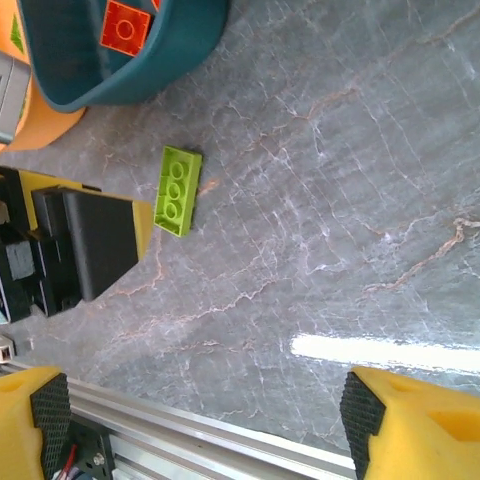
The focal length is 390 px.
Measuring sideways from the teal container at (80, 74), which edge of the frame, left or right, could a ruler reach in the shortest distance? Answer: left
If the teal container at (80, 74) had to be moved to sit on the centre marker, should it go right or left? Answer: right
